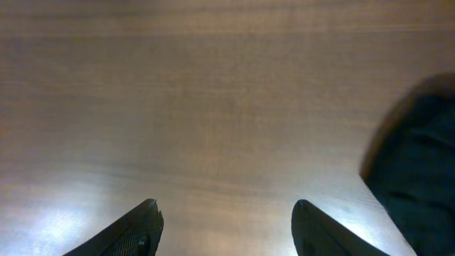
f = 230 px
Estimate the distance from the camera to the black fabric at pixel (409,181).
a. 307 mm b. 143 mm
-> a
Does the black fabric at pixel (409,181) lie on the left-hand or right-hand side of the gripper?
a. right b. left
-> a
